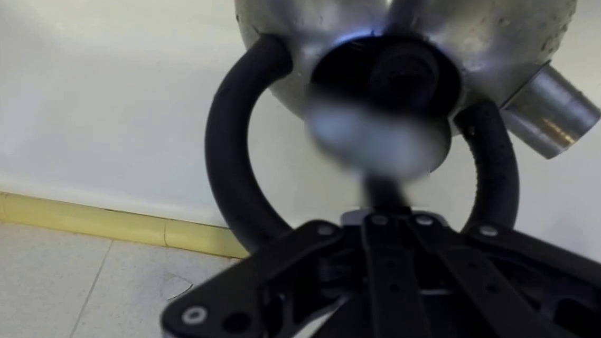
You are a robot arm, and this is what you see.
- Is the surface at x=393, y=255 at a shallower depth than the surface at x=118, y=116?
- Yes
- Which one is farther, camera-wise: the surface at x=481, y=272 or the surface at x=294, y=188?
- The surface at x=294, y=188
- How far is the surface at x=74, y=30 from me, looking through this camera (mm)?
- 368 mm
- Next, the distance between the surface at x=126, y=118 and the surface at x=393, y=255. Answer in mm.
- 323 mm
